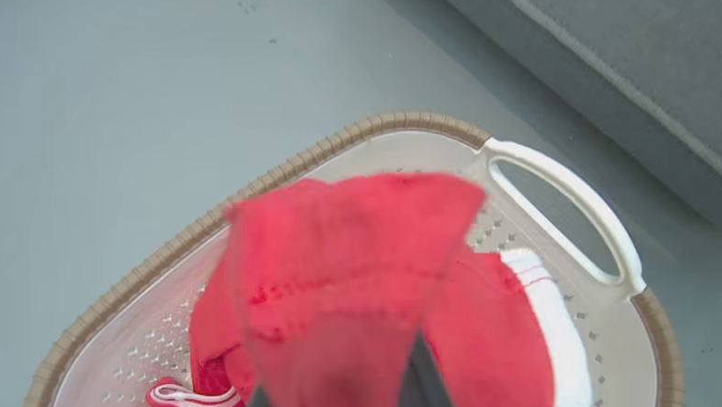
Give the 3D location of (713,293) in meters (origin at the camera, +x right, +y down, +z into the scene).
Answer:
(0.325, 0.083, 0.424)

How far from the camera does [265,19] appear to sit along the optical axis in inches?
19.78

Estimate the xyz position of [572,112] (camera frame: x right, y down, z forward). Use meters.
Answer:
(0.222, -0.095, 0.487)

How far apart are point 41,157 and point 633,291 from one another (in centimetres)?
49.4

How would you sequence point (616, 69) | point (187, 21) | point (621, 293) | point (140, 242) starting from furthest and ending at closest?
point (187, 21) > point (140, 242) > point (616, 69) > point (621, 293)

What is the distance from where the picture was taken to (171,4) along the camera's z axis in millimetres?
500

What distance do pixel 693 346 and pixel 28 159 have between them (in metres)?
0.634

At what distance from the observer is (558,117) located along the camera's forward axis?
0.483m

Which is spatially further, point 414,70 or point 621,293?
point 414,70

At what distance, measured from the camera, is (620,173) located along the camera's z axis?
0.463m

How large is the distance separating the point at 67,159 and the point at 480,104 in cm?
41.4

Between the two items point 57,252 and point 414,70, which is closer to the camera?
point 57,252

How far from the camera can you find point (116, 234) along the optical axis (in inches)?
15.50

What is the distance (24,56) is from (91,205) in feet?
0.654

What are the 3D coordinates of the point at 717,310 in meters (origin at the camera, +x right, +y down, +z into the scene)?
(0.326, 0.098, 0.418)

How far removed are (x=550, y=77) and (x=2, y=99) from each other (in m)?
0.536

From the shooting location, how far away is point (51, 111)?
0.435m

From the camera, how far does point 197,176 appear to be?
42.3 centimetres

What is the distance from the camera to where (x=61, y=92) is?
44.5 cm

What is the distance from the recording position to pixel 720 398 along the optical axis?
387mm

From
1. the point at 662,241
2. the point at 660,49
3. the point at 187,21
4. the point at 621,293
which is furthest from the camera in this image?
the point at 187,21

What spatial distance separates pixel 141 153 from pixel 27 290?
156mm

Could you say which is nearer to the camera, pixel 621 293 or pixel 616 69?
pixel 621 293
